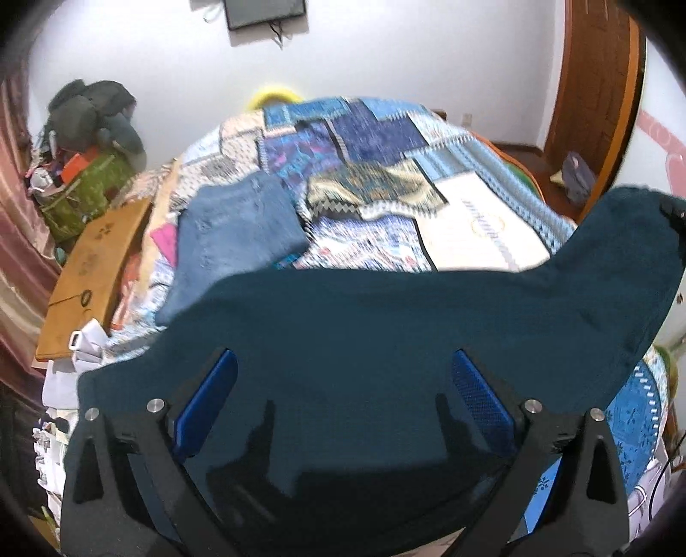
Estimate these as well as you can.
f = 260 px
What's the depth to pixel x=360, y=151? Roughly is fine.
About 56cm.
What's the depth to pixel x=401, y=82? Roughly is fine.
About 123cm.
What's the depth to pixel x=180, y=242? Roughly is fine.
About 37cm.
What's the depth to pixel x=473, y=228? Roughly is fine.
About 34cm.
